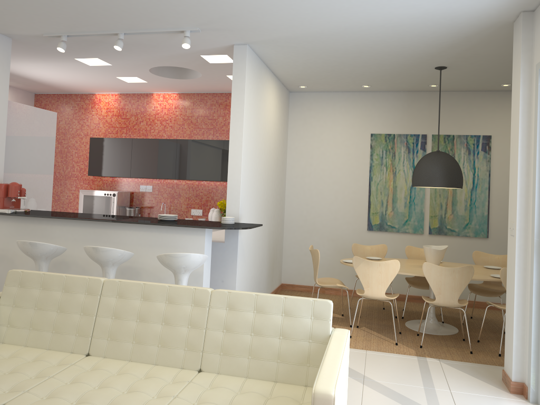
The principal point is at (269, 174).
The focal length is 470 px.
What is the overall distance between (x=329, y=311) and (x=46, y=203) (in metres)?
4.85

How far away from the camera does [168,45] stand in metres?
5.36

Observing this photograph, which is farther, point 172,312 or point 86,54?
point 86,54

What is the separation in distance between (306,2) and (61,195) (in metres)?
6.38

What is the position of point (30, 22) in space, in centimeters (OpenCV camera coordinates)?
(-247, -157, 481)

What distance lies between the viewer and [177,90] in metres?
7.88

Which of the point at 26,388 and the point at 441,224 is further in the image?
the point at 441,224

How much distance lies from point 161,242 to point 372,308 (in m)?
3.34

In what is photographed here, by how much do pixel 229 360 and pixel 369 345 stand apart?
2523 millimetres

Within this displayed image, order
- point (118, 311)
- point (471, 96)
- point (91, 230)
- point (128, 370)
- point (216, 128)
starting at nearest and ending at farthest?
point (128, 370) → point (118, 311) → point (91, 230) → point (471, 96) → point (216, 128)

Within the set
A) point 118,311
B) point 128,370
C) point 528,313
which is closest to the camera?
point 128,370

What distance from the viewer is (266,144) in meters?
6.20

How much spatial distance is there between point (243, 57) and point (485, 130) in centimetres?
393

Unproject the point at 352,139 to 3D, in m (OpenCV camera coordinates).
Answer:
(1.29, -0.56, 7.34)

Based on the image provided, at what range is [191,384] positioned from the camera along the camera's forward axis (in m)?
2.69

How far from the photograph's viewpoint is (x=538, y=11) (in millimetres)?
3828

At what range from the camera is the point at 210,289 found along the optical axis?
304cm

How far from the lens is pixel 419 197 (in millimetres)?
7046

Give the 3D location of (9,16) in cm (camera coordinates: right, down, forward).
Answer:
(-259, -158, 464)

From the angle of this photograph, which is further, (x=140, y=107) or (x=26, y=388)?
(x=140, y=107)

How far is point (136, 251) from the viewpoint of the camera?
4.70m

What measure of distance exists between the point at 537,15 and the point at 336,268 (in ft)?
15.0

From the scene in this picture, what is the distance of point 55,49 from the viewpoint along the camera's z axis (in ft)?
18.8
